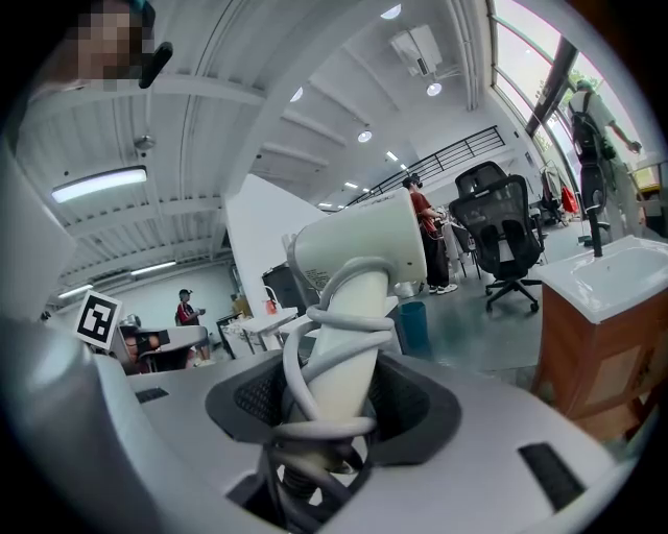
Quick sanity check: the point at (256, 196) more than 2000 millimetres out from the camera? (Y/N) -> Y.
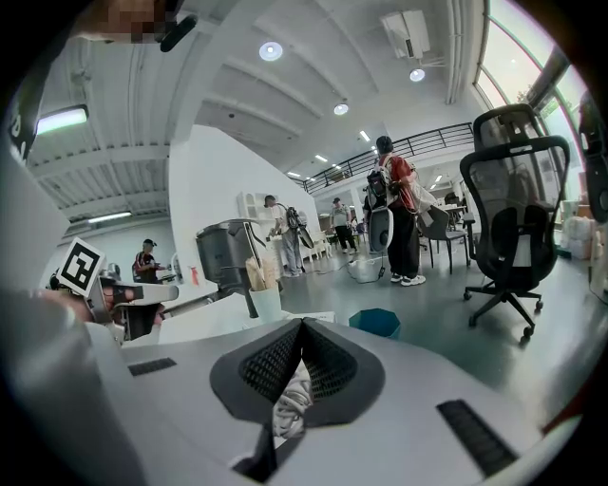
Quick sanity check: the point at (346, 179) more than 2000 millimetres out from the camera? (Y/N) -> Y.
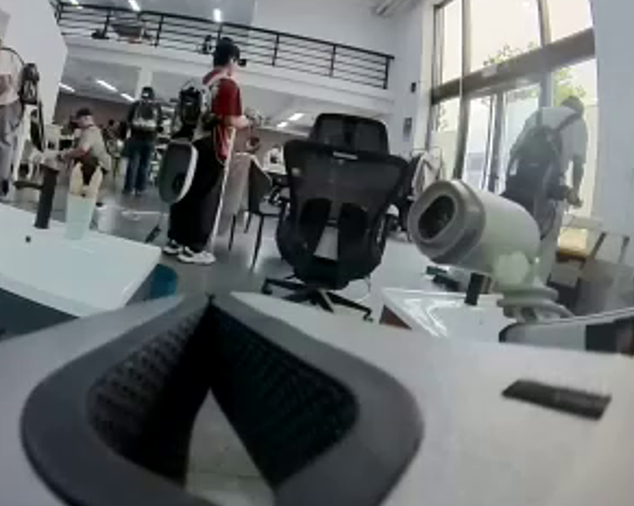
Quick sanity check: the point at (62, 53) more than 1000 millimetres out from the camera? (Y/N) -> Y.
